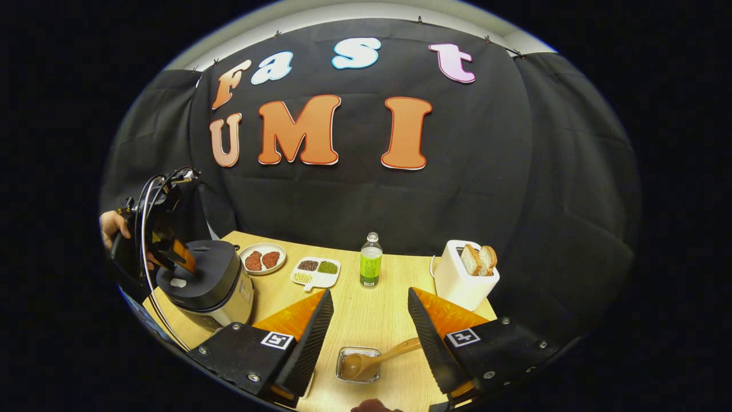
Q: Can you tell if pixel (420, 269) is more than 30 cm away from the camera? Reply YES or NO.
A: YES
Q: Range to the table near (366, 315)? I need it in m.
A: Its depth is about 0.423 m.
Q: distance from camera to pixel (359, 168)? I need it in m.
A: Estimated at 0.673 m.
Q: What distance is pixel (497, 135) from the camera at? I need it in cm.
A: Estimated at 55.2 cm.
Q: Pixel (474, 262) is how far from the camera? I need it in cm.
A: I'd say 37.6 cm.
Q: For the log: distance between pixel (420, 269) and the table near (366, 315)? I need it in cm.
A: About 30.0 cm apart.
